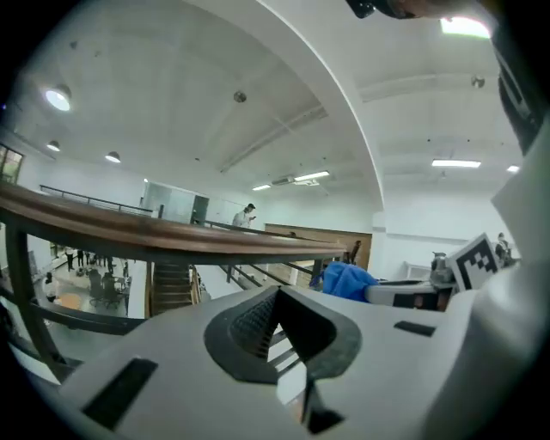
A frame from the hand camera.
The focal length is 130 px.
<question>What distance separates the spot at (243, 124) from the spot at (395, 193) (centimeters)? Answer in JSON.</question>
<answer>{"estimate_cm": 479.6}</answer>
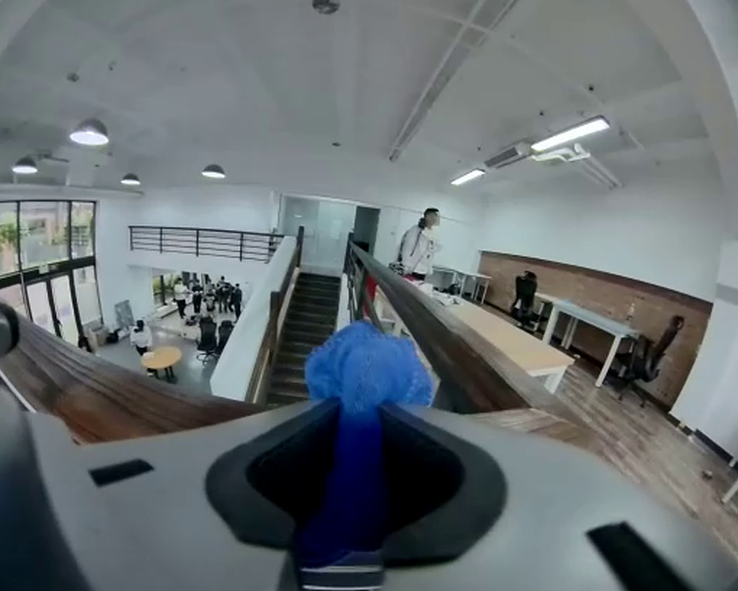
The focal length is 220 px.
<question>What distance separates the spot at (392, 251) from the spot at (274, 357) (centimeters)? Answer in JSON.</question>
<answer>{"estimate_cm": 443.7}</answer>
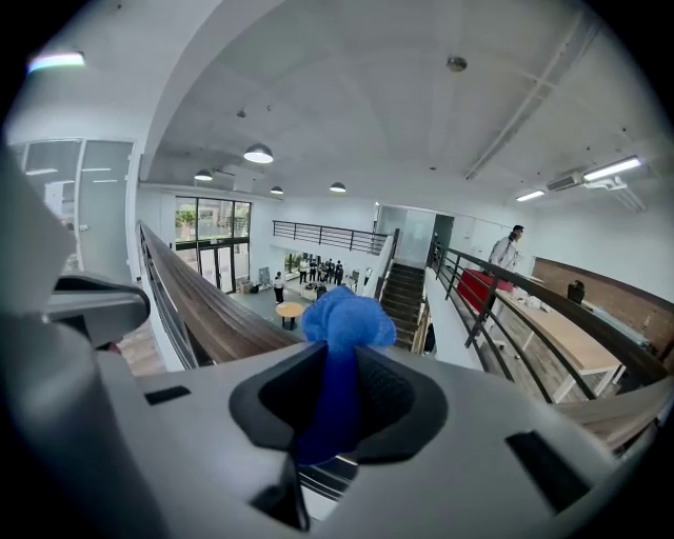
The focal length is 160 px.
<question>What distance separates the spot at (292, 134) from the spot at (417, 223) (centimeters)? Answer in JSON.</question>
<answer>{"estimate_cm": 625.4}</answer>
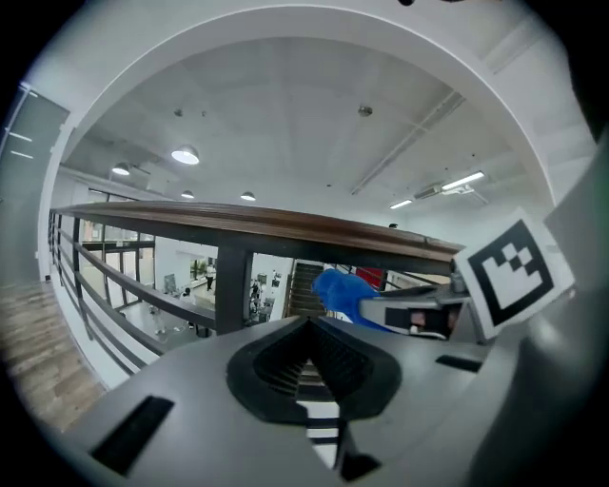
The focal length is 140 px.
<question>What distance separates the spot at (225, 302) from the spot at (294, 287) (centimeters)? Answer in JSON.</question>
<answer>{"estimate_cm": 524.2}</answer>
